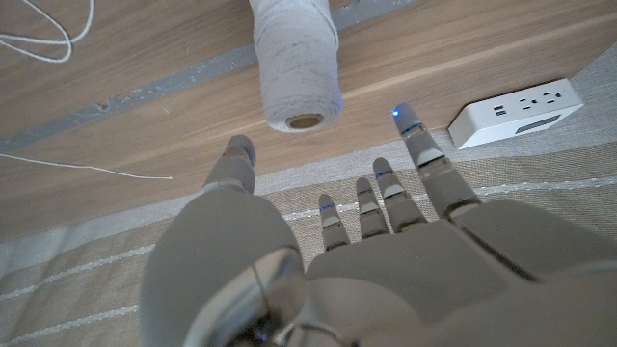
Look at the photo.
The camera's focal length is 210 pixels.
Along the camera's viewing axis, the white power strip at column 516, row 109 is 306mm out.
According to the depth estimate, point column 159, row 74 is 206mm from the camera.
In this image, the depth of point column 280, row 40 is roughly 118mm.
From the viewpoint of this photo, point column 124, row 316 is 434mm away.
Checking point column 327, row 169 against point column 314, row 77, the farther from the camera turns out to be point column 327, row 169.
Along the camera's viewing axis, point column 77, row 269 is 499mm out.
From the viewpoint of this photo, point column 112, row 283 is 463mm away.
